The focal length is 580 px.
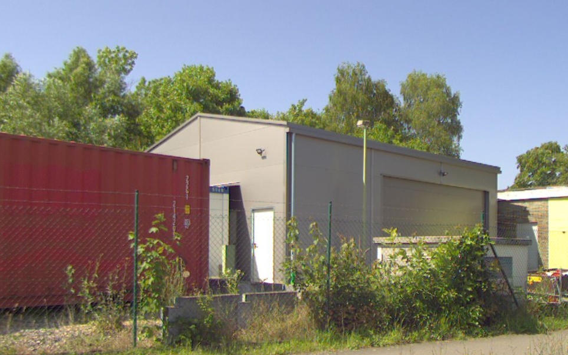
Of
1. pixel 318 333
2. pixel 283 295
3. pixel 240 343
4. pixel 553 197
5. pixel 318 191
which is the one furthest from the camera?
pixel 553 197

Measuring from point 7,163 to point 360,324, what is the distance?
19.4 feet

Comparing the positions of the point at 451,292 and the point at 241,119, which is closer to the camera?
the point at 451,292

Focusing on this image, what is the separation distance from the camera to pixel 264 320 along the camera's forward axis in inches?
330

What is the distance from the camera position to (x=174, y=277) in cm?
970

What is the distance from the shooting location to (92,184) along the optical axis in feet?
32.4

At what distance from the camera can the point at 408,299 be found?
9.58 metres

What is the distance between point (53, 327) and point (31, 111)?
32544 millimetres

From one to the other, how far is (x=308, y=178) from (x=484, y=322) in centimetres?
808

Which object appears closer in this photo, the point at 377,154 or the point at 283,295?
the point at 283,295

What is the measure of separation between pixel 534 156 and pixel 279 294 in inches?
2722

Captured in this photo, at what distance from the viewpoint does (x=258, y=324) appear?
848 cm

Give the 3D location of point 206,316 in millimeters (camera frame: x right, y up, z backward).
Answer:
(-1083, -1879, -8054)

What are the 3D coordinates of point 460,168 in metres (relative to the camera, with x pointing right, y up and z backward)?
(7.01, 0.33, -22.90)

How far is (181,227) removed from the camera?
1098cm

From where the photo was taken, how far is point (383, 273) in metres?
11.3

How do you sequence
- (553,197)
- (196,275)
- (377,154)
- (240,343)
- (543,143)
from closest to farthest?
(240,343)
(196,275)
(377,154)
(553,197)
(543,143)

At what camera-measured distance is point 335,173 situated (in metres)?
17.9

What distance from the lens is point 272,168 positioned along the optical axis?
55.6ft

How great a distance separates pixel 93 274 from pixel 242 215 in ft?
28.5

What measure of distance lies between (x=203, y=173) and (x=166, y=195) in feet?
3.00

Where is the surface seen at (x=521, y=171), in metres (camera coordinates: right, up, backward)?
(30.22, 0.70, -72.95)

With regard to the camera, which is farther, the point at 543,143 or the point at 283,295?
the point at 543,143
